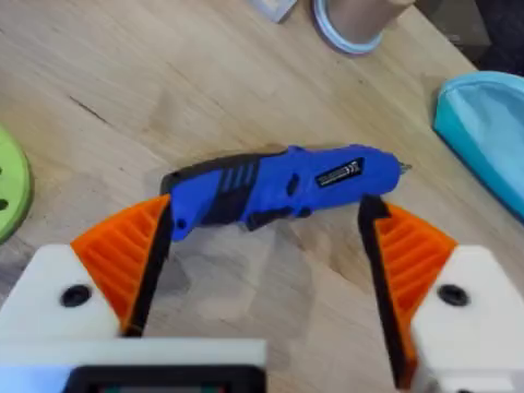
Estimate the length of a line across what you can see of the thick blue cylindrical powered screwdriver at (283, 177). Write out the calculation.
Actual size: about 4.6 cm
Edges: (279, 153), (290, 217)
Size in pixels = sqrt((290 - 279)^2 + (217 - 153)^2) = 65 px
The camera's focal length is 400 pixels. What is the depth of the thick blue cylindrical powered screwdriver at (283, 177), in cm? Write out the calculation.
Depth = focal length * actual size / size in pixels = 400 * 4.6 / 65 = 28.3 cm
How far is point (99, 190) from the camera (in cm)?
26.0
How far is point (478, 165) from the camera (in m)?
0.42
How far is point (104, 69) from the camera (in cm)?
27.6
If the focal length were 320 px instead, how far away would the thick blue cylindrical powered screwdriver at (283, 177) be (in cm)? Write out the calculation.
Depth = focal length * actual size / size in pixels = 320 * 4.6 / 65 = 22.6 cm
